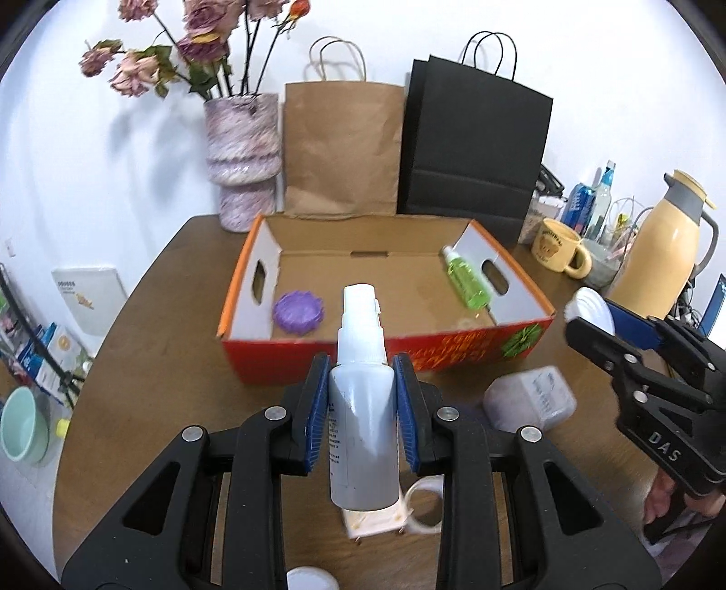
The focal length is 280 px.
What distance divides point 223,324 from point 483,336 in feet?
0.730

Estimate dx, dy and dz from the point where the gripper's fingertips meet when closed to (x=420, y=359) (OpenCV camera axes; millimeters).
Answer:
(54, 30, 113)

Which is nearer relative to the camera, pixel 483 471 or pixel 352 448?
pixel 483 471

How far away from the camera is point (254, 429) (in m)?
0.065

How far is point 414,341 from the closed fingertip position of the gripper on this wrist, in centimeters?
9.9

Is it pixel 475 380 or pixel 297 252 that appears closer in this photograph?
pixel 475 380

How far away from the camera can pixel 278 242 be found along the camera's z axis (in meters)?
0.394

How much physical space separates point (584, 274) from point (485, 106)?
362 mm

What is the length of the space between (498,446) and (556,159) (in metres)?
0.725

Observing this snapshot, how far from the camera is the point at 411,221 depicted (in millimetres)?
404

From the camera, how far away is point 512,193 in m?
0.445

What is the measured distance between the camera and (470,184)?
43.5cm

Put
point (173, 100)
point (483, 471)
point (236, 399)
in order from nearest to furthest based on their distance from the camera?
point (483, 471)
point (236, 399)
point (173, 100)

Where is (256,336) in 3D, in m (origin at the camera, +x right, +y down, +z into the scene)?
(-0.100, 0.046, 0.252)

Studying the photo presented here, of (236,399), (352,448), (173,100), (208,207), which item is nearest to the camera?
(352,448)

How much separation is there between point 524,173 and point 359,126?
30.9 cm

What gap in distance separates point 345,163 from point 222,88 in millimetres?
257

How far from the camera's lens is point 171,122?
1.296 ft

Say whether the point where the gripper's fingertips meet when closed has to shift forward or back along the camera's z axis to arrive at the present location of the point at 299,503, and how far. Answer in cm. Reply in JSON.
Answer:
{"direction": "forward", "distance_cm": 3.0}

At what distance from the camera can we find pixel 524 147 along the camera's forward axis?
15.36 inches

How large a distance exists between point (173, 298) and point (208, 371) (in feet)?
0.459

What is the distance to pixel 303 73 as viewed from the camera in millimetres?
385

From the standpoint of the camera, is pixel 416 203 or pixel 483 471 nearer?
pixel 483 471

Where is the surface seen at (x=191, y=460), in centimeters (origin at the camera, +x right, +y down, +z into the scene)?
(-4.1, 4.2, 4.9)

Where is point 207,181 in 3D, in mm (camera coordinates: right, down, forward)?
(-319, -221, 489)

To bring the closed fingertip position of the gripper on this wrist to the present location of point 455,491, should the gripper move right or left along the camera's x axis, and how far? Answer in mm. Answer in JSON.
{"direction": "right", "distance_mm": 20}

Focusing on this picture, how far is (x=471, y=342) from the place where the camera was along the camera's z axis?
240 millimetres
